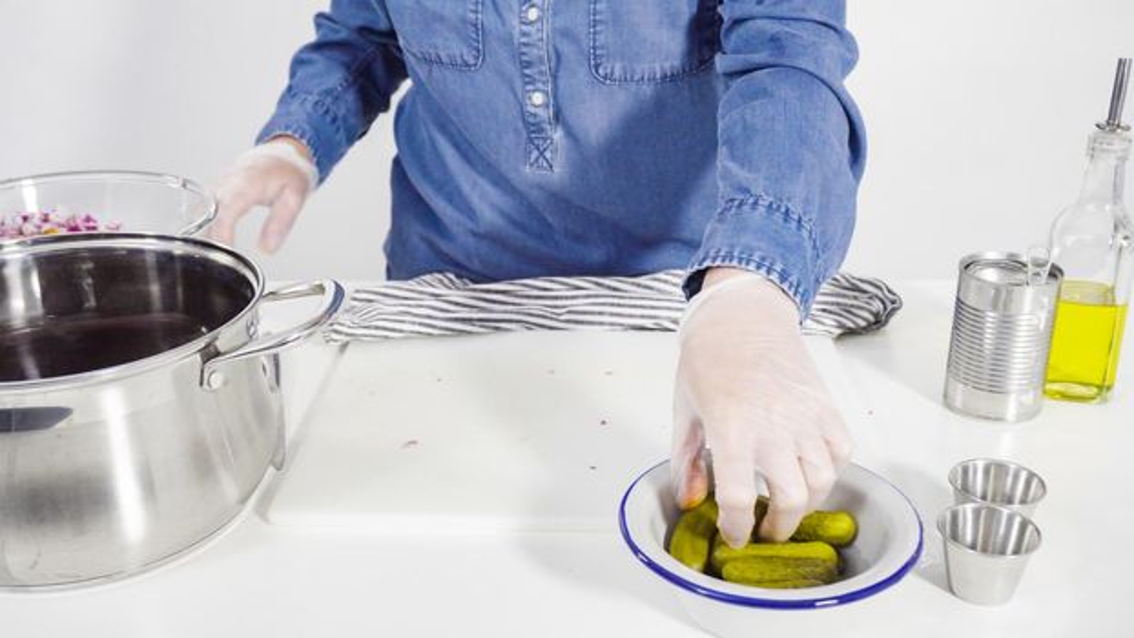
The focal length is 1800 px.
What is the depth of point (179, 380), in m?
1.130
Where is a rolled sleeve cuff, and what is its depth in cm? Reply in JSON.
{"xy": [761, 248], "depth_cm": 120.9}
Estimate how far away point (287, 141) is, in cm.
167.8
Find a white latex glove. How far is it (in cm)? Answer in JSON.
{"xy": [752, 411], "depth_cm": 112.7}
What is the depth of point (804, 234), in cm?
123.3
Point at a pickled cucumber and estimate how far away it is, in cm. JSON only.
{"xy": [772, 551], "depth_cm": 112.6}
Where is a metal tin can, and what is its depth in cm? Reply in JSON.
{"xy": [999, 338], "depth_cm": 136.1}
